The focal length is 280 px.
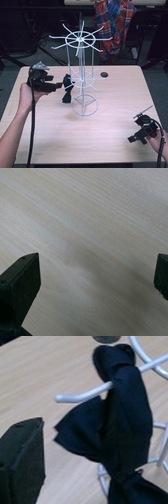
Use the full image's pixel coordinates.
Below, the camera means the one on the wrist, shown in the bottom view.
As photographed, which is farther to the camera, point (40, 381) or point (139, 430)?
point (40, 381)

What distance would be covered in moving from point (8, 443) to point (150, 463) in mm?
273

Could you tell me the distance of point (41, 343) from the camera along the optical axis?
47.0 cm

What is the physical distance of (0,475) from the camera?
0.073m

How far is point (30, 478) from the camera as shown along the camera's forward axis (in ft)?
0.289

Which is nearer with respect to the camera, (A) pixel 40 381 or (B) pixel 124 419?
(B) pixel 124 419

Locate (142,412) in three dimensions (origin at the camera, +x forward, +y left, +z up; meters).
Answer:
(0.139, -0.029, 0.003)

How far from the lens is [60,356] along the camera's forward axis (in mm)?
452

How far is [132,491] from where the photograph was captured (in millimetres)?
189

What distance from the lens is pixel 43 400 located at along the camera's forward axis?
39.9cm

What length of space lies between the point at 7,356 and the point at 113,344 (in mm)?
170

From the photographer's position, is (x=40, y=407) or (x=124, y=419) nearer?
(x=124, y=419)

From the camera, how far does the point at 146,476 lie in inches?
12.85

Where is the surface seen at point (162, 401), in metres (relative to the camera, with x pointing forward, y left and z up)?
(0.395, -0.111, 0.026)

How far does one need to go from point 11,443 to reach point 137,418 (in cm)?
7.3

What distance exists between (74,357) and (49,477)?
20.6 cm

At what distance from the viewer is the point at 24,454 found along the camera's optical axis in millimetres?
83
